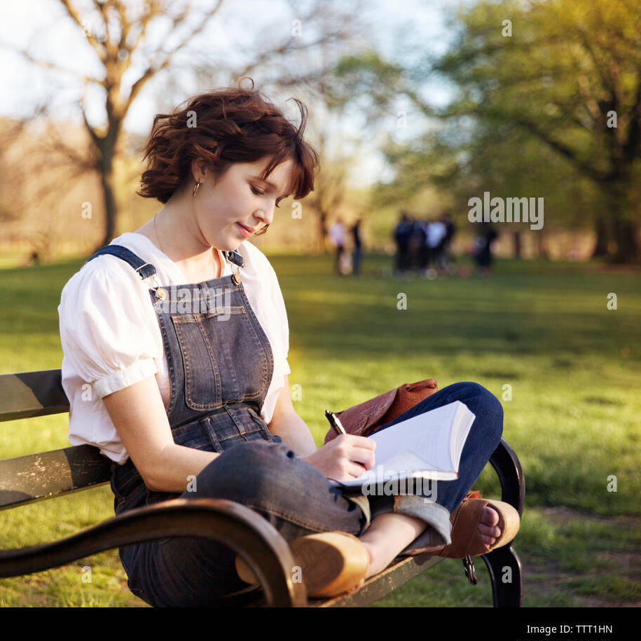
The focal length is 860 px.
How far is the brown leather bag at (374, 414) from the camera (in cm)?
252.5
